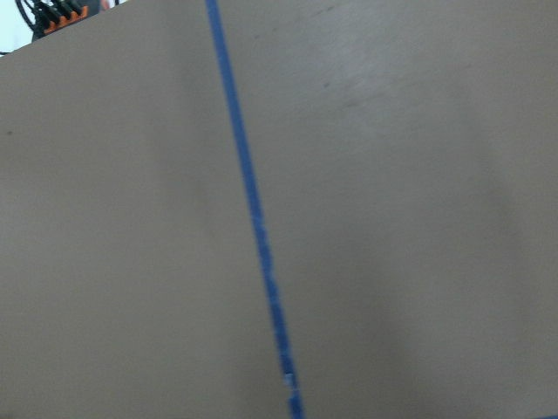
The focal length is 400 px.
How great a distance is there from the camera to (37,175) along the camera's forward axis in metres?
0.361

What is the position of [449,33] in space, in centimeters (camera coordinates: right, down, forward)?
(12.6, -12.9, 29.9)

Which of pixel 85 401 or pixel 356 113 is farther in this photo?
pixel 85 401

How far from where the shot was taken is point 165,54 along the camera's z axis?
0.346 meters

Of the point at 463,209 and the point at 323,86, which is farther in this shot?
the point at 323,86

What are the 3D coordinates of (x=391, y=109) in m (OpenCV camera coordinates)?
(0.084, -0.074, 0.302)

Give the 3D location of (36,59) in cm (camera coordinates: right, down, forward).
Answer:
(-22.7, -13.8, 37.4)

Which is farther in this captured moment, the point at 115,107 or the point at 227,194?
the point at 115,107

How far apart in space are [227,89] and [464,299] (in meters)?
0.240

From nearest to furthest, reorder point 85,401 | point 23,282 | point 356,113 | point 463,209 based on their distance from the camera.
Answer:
point 463,209
point 356,113
point 85,401
point 23,282

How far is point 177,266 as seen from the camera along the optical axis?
325mm

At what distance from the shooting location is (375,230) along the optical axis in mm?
296

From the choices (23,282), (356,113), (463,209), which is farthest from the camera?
(23,282)

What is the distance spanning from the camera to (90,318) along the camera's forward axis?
336mm

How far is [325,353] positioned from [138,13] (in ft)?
1.069

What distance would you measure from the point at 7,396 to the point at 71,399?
0.062 m

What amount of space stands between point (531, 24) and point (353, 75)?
0.129 meters

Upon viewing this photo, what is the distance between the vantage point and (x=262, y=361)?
30.3cm

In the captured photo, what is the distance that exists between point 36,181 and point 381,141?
0.989 feet

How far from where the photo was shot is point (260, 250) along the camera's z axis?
312 mm

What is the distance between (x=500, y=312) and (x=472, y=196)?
8.1 cm

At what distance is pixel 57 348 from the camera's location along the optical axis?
0.339 m

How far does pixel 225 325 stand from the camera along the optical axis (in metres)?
0.312
